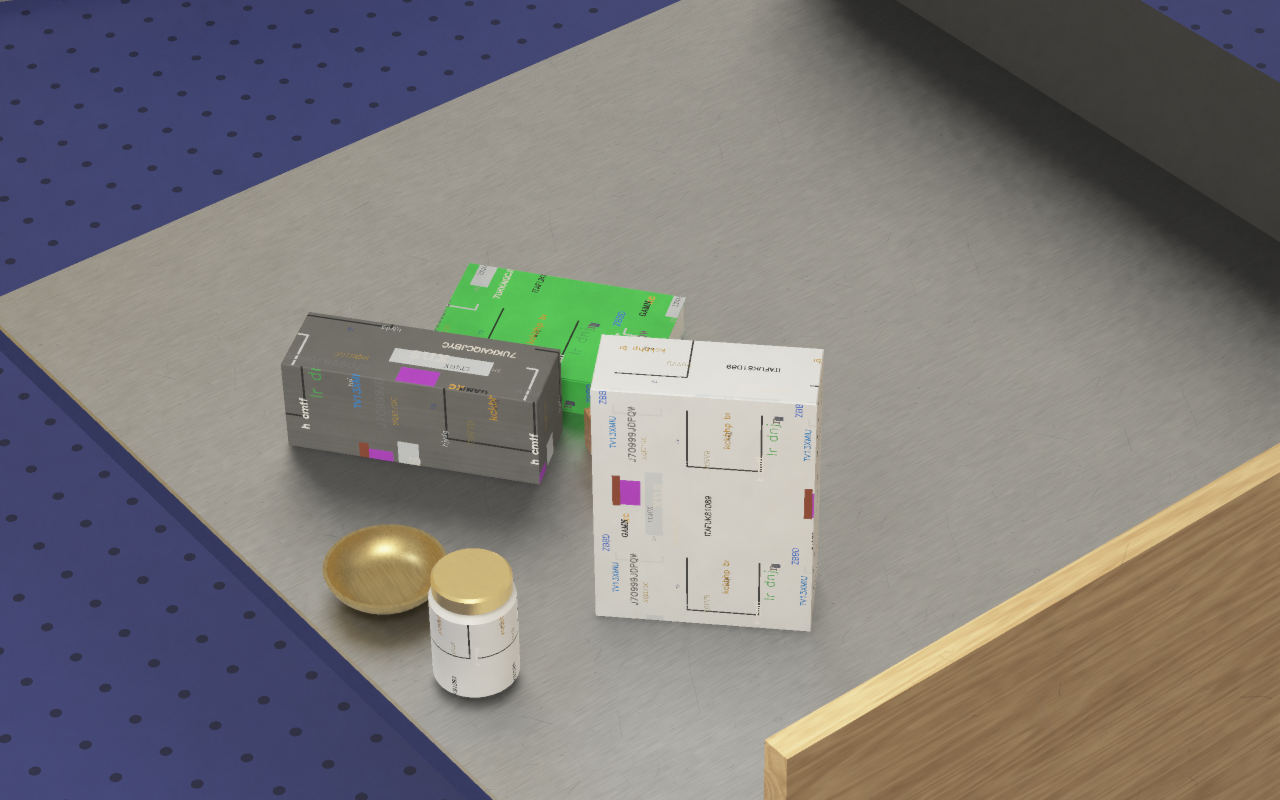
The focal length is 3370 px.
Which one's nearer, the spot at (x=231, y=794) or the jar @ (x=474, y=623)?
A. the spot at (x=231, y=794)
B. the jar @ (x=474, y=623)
B.
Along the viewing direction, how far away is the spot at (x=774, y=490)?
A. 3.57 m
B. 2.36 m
B.
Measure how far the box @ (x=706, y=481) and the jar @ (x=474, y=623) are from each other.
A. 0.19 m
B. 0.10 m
A.
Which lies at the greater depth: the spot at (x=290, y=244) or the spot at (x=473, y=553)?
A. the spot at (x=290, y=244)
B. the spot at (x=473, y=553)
A.
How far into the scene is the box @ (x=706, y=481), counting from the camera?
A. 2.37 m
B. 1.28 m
A.
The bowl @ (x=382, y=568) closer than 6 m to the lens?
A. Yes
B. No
A.
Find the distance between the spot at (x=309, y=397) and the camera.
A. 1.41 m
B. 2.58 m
B.
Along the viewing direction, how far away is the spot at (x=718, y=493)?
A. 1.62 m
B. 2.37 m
B.
